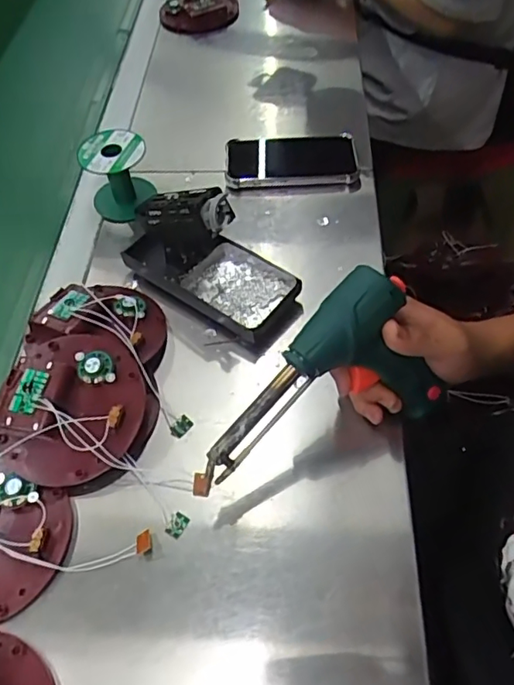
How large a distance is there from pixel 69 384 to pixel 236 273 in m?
0.190

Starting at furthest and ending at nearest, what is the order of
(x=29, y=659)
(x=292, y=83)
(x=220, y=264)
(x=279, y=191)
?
(x=292, y=83)
(x=279, y=191)
(x=220, y=264)
(x=29, y=659)

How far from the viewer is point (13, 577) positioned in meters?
0.402

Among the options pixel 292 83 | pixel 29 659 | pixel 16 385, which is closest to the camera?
pixel 29 659

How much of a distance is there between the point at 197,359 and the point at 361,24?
0.724 m

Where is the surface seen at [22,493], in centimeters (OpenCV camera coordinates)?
(-17.8, 11.5, 42.8)

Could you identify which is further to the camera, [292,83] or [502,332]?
[292,83]

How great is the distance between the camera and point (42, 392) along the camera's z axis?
442 mm

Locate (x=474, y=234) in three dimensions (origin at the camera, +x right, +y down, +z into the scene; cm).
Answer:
(59.1, -29.4, 150.8)

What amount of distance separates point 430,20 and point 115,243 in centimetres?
62.9

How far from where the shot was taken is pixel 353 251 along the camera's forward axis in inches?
22.07

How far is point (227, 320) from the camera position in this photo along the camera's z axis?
0.510 m

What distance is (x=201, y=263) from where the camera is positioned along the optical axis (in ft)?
1.773

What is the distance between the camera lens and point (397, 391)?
0.436 metres

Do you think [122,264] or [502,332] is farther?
[122,264]

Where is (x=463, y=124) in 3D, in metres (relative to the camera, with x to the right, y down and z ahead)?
(0.364, -0.386, 0.979)

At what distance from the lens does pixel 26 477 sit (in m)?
0.433

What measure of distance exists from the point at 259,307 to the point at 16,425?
22.9cm

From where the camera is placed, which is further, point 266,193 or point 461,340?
point 266,193

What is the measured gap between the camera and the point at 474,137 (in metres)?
1.018

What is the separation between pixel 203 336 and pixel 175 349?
28mm

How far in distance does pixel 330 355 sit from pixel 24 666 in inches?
11.19

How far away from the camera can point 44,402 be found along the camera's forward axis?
0.433 metres
